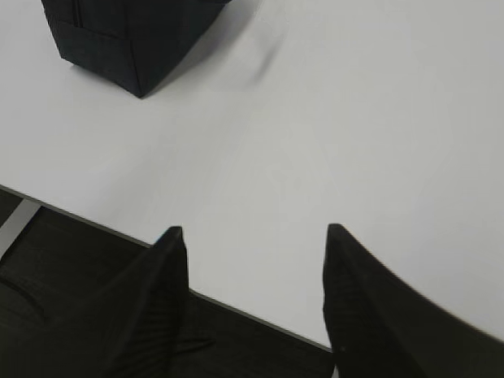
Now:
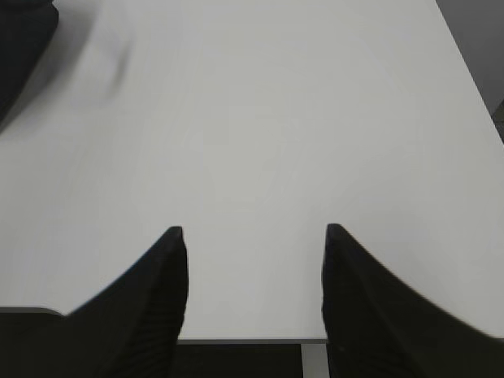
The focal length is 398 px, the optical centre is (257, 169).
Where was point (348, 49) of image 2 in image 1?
[491, 99]
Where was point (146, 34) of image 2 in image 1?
[297, 34]
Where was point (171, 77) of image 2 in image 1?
[307, 81]
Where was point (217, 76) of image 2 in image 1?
[349, 91]
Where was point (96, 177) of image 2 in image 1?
[220, 153]
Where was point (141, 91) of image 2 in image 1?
[277, 87]
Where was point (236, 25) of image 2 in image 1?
[383, 45]
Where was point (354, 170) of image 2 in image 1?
[454, 224]
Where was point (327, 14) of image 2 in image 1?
[480, 56]
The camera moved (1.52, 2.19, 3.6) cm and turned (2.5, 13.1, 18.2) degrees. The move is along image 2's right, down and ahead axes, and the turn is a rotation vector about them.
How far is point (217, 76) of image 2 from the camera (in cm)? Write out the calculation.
Match in image 1: (349, 91)
Lens distortion: small
Corrected for the turn = (349, 91) rotated by (-2.5, -13.1, -18.2) degrees = (232, 100)
Parallax in y = 100 − 76 = 24 px
Pixels from centre = 100 − 169 = -69 px
Depth = (focal length × move down − pixels from centre × move ahead) / parallax = (398 × 2.19 − (-69) × 3.6) / 24 = (871.62 − (-248.4)) / 24 = 1120.02 / 24 = 46.7 cm
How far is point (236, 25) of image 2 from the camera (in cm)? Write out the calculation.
Match in image 1: (383, 45)
Lens distortion: small
Corrected for the turn = (383, 45) rotated by (-2.5, -13.1, -18.2) degrees = (249, 50)
Parallax in y = 50 − 25 = 25 px
Pixels from centre = 50 − 169 = -119 px
Depth = (focal length × move down − pixels from centre × move ahead) / parallax = (398 × 2.19 − (-119) × 3.6) / 25 = (871.62 − (-428.4)) / 25 = 1300.02 / 25 = 52.0 cm
